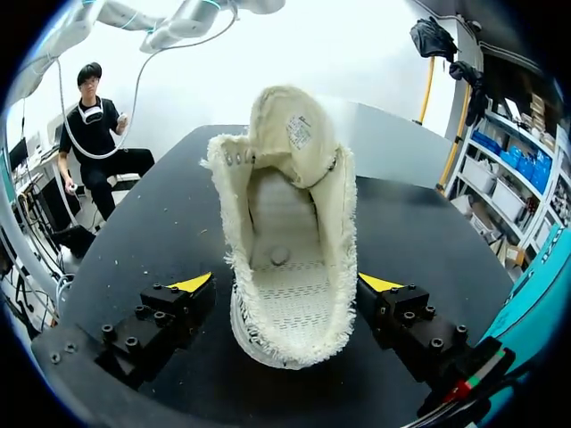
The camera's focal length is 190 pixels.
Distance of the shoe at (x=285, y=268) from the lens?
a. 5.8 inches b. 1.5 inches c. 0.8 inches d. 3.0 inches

a

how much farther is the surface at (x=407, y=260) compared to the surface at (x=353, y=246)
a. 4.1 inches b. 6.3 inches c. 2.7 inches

c

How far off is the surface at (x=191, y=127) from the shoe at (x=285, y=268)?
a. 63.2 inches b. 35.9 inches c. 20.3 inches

a

